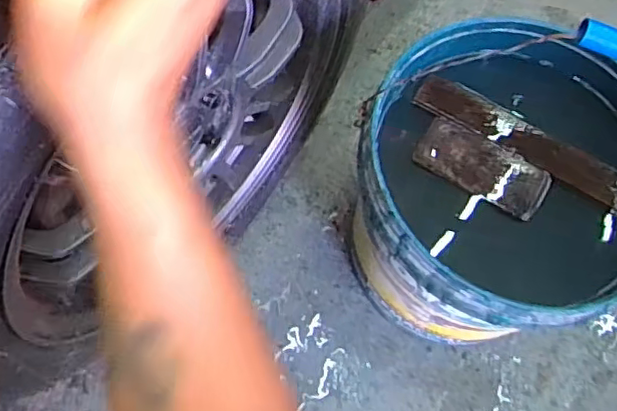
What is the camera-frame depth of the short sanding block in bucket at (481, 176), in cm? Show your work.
Edge pixels: (422, 135), (542, 202)
Actual size across the line of sight ≈ 13.7 cm
Size in pixels = sqrt((542 - 422)^2 + (202 - 135)^2) = 137 px
Focal length ≈ 620 px
Distance = focal length * actual size / size in pixels = 620 * 13.7 / 137 = 62.0 cm
